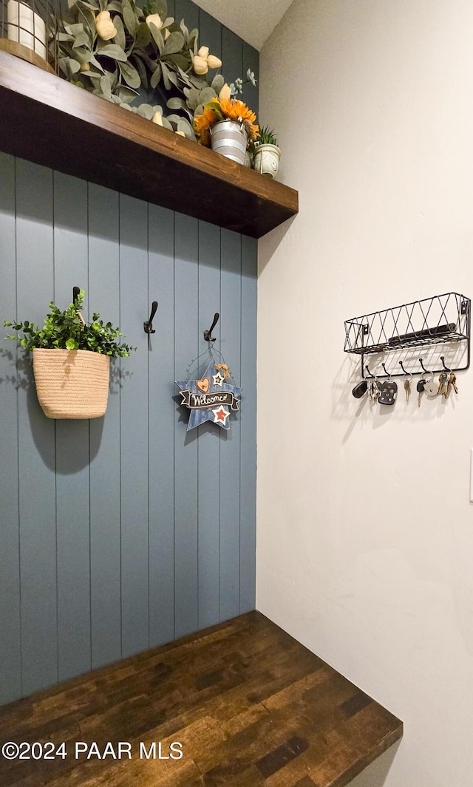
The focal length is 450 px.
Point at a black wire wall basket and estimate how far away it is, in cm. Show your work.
Location: (413, 331)
Edge pixels: (346, 341), (470, 322)
Span in pixels = sqrt((470 - 346)^2 + (341 - 322)^2) = 125 px
Physical span ≈ 27.4 cm
Depth = focal length * physical span / span in pixels = 450 * 27.4 / 125 = 98.6 cm
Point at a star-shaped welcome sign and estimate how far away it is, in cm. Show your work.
Location: (209, 397)
Edge pixels: (200, 378), (225, 428)
Span in pixels = sqrt((225 - 200)^2 + (428 - 378)^2) = 56 px
Physical span ≈ 16.6 cm
Depth = focal length * physical span / span in pixels = 450 * 16.6 / 56 = 133.4 cm
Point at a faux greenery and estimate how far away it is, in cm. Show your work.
Location: (71, 332)
Edge pixels: (3, 323), (135, 348)
Span in pixels = sqrt((135 - 3)^2 + (348 - 323)^2) = 134 px
Physical span ≈ 30.6 cm
Depth = focal length * physical span / span in pixels = 450 * 30.6 / 134 = 102.8 cm
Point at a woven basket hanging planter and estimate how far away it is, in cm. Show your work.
Location: (72, 383)
Edge pixels: (33, 365), (108, 398)
Span in pixels = sqrt((108 - 33)^2 + (398 - 365)^2) = 82 px
Physical span ≈ 18.5 cm
Depth = focal length * physical span / span in pixels = 450 * 18.5 / 82 = 101.5 cm
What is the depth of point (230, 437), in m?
1.42
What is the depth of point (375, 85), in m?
1.07
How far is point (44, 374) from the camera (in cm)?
99.7
